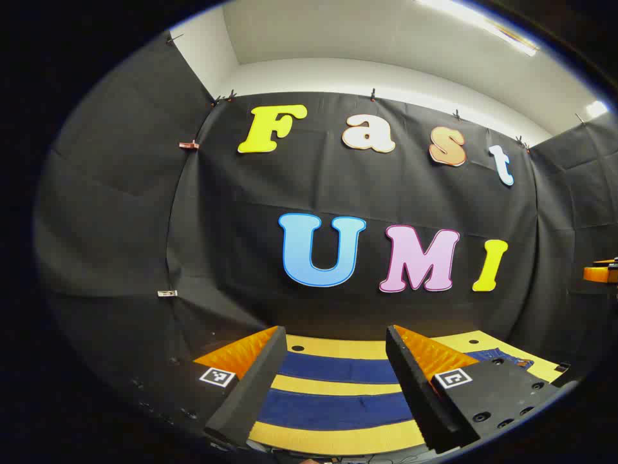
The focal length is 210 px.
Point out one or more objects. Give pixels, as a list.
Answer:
- bench (339, 439)

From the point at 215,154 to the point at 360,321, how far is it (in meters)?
1.245

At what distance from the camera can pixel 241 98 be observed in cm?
100.3

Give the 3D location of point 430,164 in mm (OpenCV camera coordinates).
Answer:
(607, -401, 870)

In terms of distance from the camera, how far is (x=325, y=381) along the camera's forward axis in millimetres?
572

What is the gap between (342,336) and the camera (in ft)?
3.060

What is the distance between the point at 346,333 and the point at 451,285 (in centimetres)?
61.4

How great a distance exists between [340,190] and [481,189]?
80.8 cm

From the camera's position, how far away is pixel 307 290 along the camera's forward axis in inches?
36.15

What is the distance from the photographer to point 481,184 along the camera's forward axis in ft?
2.715

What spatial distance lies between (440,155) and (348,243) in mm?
737

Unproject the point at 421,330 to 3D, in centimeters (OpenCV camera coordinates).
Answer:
(57.9, 60.5, 86.0)

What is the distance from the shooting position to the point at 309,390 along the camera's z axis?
509 mm

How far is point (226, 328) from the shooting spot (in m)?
0.899

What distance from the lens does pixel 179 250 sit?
90.4cm
